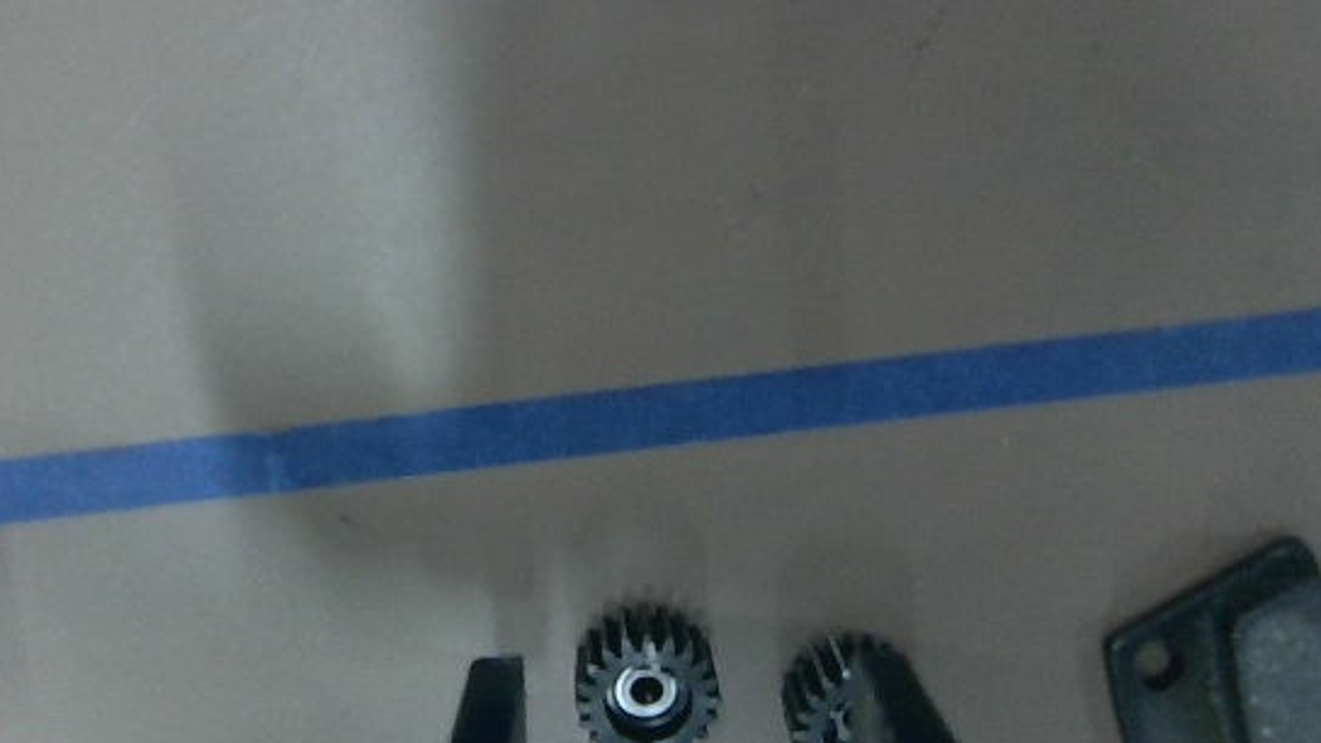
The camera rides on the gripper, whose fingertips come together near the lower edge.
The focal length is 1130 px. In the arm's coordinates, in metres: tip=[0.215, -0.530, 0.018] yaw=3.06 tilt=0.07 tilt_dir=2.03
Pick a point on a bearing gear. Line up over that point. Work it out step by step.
Bearing gear: pixel (642, 693)
Spot straight below the gripper: (678, 681)
Error right in the picture ≈ -0.005 m
Error up in the picture ≈ -0.001 m
Picture right, in the arm's axes = (cos(yaw), sin(yaw)) = (cos(3.06), sin(3.06)) = (-0.997, 0.082)
Picture up, in the arm's axes = (-sin(yaw), cos(yaw)) = (-0.082, -0.997)
Move = error right * picture right + error up * picture up = -0.005 * (-0.997, 0.082) + (-0.001) * (-0.082, -0.997) = (0.005, 0.001) m
Target = tip + move = (0.215, -0.530) + (0.005, 0.001) = (0.220, -0.529) m
Distance to move = sqrt(0.005^2 + 0.001^2) = 0.005 m
Lined up to begin with (within 0.02 m)? 0.005 < 0.02, so yes
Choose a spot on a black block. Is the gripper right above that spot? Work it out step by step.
Black block: pixel (1237, 661)
Spot straight below the gripper: (678, 681)
Error right in the picture ≈ 0.085 m
Error up in the picture ≈ 0.001 m
Picture right, in the arm's axes = (cos(yaw), sin(yaw)) = (cos(3.06), sin(3.06)) = (-0.997, 0.082)
Picture up, in the arm's axes = (-sin(yaw), cos(yaw)) = (-0.082, -0.997)
Move = error right * picture right + error up * picture up = 0.085 * (-0.997, 0.082) + 0.001 * (-0.082, -0.997) = (-0.085, 0.006) m
Target = tip + move = (0.215, -0.530) + (-0.085, 0.006) = (0.130, -0.524) m
Distance to move = sqrt((-0.085)^2 + 0.006^2) = 0.085 m
Lined up (within 0.02 m)? 0.085 >= 0.02, so no
